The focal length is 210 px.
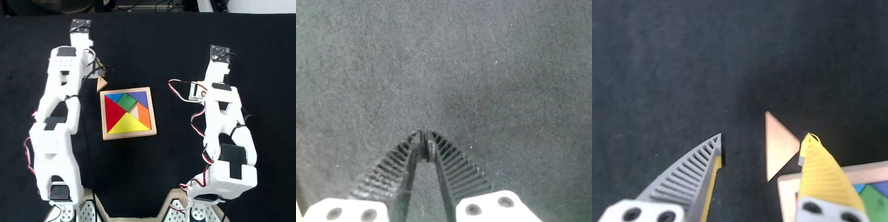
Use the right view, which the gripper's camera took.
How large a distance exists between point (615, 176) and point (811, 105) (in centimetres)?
14.6

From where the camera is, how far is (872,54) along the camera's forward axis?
13.5 cm

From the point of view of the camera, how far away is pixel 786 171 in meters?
0.146

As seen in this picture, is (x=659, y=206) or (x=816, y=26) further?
(x=816, y=26)

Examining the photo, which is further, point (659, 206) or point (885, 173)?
point (885, 173)

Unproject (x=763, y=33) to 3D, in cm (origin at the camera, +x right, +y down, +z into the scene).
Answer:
(1.9, -4.8, 13.6)

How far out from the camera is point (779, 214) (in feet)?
0.495

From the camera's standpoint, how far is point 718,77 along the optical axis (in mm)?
140

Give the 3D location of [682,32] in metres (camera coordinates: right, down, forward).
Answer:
(-0.034, -0.049, 0.138)

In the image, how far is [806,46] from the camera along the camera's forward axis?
13.6cm

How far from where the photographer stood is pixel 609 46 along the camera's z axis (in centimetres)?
14.0

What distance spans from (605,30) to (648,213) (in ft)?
0.409

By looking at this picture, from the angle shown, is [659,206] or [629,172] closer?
[659,206]

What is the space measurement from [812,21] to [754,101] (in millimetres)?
62

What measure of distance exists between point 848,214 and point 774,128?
7.7cm

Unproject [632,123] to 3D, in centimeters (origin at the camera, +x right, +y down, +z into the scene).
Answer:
(-7.1, 1.0, 14.6)

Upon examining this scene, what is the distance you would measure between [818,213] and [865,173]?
0.089 metres

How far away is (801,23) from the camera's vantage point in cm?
13.4

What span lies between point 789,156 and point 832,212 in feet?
0.242

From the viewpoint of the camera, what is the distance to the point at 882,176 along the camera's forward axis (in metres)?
0.141

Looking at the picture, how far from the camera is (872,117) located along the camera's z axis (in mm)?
139
